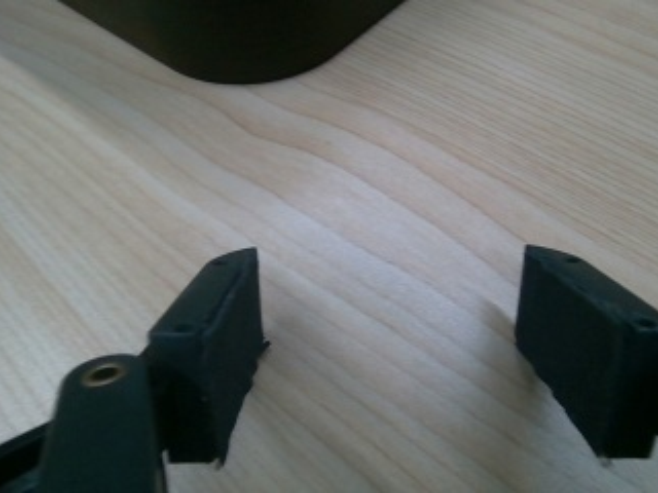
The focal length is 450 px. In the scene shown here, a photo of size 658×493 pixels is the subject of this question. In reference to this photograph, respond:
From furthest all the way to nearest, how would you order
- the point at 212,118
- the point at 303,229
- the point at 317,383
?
the point at 212,118 → the point at 303,229 → the point at 317,383

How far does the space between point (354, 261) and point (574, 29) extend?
0.423ft

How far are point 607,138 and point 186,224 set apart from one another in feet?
0.422

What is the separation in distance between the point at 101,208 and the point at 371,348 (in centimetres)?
8.4

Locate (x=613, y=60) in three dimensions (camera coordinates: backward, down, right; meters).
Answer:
(-0.152, -0.066, 0.101)

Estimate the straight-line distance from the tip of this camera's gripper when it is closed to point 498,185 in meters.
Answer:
0.045

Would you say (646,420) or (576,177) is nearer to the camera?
(646,420)

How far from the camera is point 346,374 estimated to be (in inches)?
3.95

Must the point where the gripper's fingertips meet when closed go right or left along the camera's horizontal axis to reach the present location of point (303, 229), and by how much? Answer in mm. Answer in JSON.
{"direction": "left", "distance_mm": 21}

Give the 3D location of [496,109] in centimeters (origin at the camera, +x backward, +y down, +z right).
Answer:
(-14.1, -4.4, 5.4)

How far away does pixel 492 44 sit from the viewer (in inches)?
6.23

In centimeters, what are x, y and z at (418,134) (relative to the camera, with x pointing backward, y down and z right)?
(-13.7, -3.5, 2.8)

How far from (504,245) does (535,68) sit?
0.246 feet

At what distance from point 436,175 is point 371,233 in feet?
0.092

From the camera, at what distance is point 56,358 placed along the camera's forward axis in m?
0.105

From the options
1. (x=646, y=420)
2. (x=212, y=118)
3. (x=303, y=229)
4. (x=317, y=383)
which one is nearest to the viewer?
(x=646, y=420)

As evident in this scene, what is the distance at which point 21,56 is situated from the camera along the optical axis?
6.42 inches

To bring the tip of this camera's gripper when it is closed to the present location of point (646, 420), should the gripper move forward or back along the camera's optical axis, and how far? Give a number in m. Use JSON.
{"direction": "back", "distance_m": 0.048}

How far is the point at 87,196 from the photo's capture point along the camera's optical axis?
0.130 metres

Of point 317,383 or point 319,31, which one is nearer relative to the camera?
point 317,383

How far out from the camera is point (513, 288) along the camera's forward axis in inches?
4.31

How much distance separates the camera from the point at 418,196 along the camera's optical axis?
0.125 m

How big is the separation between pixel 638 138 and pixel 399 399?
0.364 feet

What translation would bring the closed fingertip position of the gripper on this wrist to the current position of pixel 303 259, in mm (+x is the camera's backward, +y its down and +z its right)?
(-4, -5, -21)

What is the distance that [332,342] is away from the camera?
0.343ft

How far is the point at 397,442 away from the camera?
0.305 ft

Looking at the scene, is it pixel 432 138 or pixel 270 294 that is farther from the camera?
pixel 432 138
